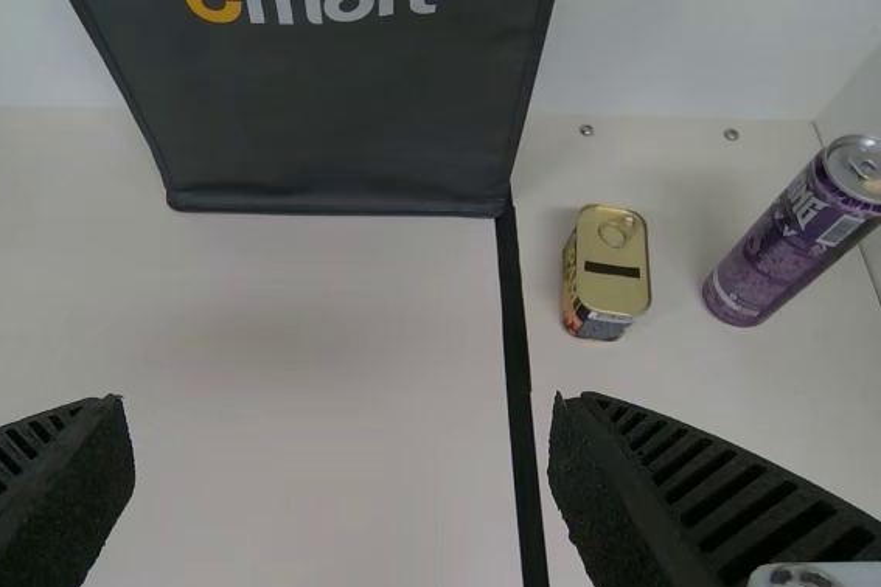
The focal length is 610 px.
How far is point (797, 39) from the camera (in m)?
0.523
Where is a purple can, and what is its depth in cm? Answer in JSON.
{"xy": [790, 246], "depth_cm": 40.9}
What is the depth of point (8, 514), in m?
0.078
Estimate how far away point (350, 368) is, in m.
0.474
